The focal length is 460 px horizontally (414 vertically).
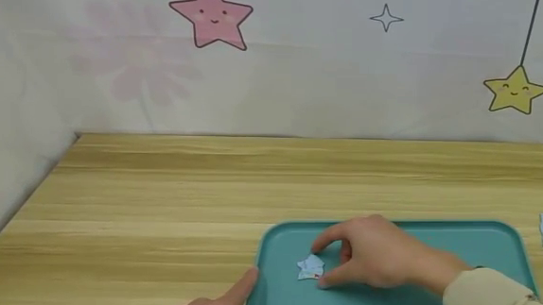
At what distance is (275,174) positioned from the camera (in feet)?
2.141

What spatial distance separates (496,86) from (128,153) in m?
0.530

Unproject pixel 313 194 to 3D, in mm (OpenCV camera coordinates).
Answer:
(55, 61, 610)

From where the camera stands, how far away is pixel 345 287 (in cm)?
49.0

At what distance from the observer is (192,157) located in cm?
70.5

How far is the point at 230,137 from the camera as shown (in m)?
0.741

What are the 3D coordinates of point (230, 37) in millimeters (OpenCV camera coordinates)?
(-48, -165, 628)

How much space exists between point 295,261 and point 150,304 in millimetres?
152

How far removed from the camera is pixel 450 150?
64.0cm

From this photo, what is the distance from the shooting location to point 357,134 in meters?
0.699

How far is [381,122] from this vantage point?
0.674 metres

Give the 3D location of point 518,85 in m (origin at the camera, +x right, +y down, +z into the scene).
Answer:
(0.332, -0.103, 0.574)

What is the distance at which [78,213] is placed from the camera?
65.3cm

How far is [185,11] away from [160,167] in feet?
0.772

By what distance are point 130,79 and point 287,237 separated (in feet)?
1.122

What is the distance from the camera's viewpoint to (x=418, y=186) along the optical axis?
58.8cm
